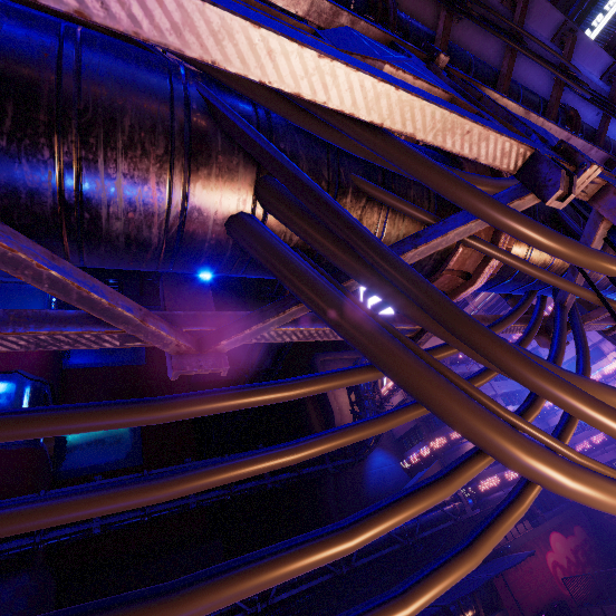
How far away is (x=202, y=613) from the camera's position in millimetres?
1194

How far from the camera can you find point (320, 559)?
1.42 meters

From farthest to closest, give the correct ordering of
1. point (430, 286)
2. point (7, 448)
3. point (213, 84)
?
point (7, 448) → point (213, 84) → point (430, 286)

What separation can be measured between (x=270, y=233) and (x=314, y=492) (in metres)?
40.2

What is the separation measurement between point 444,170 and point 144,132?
62.1 inches

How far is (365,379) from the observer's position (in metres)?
2.40

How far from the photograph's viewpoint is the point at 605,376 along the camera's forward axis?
107 feet

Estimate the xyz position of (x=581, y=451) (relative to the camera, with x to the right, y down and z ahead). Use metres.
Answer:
(27.54, 14.41, 34.51)

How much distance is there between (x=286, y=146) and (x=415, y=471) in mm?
40753

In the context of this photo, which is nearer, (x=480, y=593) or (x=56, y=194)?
(x=56, y=194)

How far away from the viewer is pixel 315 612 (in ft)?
62.1

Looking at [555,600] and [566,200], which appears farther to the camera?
[555,600]

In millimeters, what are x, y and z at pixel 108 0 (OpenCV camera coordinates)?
(-658, -1019, 1237)

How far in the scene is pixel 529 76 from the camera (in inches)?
274

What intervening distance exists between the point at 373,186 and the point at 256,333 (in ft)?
4.40

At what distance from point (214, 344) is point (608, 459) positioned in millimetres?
44220

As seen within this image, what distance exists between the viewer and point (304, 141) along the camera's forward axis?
7.72ft

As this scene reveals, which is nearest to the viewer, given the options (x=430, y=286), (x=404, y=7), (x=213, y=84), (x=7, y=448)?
(x=430, y=286)

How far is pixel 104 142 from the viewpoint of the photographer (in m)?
1.81

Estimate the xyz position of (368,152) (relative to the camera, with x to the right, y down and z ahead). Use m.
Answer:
(0.38, -0.96, 2.22)

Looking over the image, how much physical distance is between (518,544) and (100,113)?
34823 mm

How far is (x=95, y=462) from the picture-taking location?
30.2 metres
